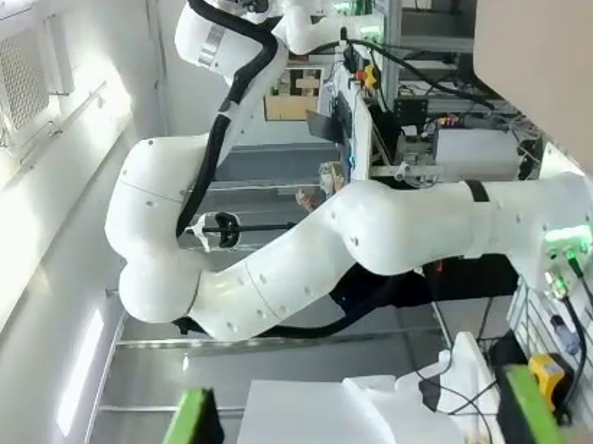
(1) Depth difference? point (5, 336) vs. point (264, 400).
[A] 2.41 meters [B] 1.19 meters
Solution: B
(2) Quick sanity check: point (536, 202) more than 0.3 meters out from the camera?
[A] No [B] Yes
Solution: B
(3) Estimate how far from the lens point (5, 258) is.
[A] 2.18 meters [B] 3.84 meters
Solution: A
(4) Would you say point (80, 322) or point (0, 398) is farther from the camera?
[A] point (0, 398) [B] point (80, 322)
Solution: B
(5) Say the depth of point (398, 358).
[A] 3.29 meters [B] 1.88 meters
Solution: A
